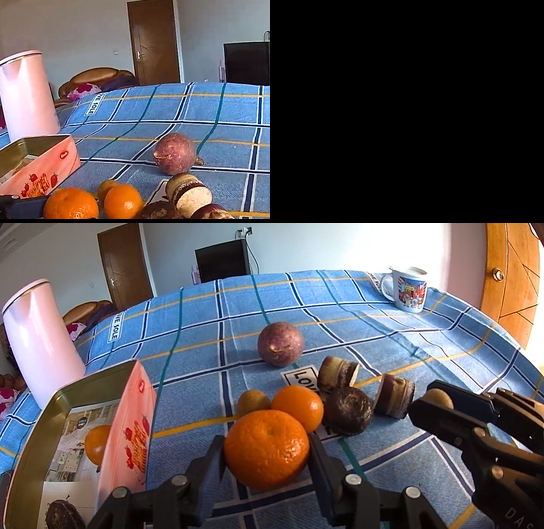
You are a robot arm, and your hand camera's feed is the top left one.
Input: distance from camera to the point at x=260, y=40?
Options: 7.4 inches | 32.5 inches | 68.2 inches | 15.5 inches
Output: 68.2 inches
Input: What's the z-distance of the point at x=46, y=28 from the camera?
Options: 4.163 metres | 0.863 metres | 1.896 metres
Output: 4.163 metres
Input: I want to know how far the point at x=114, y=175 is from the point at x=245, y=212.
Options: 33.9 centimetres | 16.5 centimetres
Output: 16.5 centimetres
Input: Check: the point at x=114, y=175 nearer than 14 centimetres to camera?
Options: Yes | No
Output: No
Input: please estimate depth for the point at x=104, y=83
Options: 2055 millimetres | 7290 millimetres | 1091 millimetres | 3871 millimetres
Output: 3871 millimetres
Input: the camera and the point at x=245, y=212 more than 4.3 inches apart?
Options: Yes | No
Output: Yes
